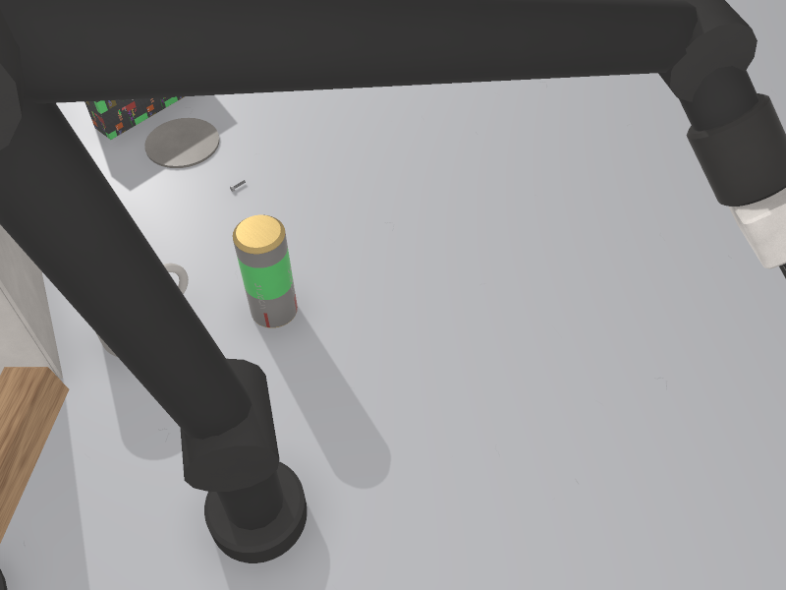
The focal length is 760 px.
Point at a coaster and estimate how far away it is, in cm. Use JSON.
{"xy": [182, 143], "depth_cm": 104.1}
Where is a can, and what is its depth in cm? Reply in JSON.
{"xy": [265, 269], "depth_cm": 76.8}
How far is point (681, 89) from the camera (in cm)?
59.3
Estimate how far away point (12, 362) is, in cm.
75.8
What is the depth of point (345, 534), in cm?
70.4
